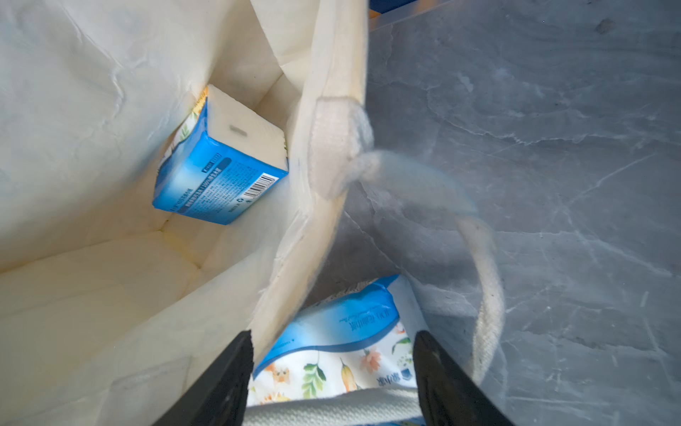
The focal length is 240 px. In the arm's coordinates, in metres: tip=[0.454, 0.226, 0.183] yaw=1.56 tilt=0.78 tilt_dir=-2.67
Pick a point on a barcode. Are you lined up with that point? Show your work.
Barcode: pixel (266, 181)
Where the gripper would land, going straight down: (382, 311)
Gap right in the picture ≈ -0.119 m
Gap up in the picture ≈ 0.107 m
Picture right, in the arm's axes = (cos(yaw), sin(yaw)) = (cos(1.56), sin(1.56)) = (0.011, 1.000)
Picture up, in the arm's axes = (-sin(yaw), cos(yaw)) = (-1.000, 0.011)
Move = gap right × picture right + gap up × picture up = -0.119 × (0.011, 1.000) + 0.107 × (-1.000, 0.011) = (-0.108, -0.118) m
Goal = tip + move = (0.454, 0.226) + (-0.108, -0.118) = (0.346, 0.108) m
Length of the move = √((-0.108)² + (-0.118)²) = 0.160 m
Lined up (within 0.02 m)? 0.160 ≥ 0.02, so no
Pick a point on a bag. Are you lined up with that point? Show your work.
Bag: pixel (83, 130)
Where the gripper would land, going straight down: (382, 311)
Gap right in the picture ≈ -0.203 m
Gap up in the picture ≈ 0.122 m
Picture right, in the arm's axes = (cos(yaw), sin(yaw)) = (cos(1.56), sin(1.56)) = (0.011, 1.000)
Picture up, in the arm's axes = (-sin(yaw), cos(yaw)) = (-1.000, 0.011)
Move = gap right × picture right + gap up × picture up = -0.203 × (0.011, 1.000) + 0.122 × (-1.000, 0.011) = (-0.124, -0.202) m
Goal = tip + move = (0.454, 0.226) + (-0.124, -0.202) = (0.330, 0.024) m
Length of the move = √((-0.124)² + (-0.202)²) = 0.237 m
Lined up (within 0.02 m)? 0.237 ≥ 0.02, so no
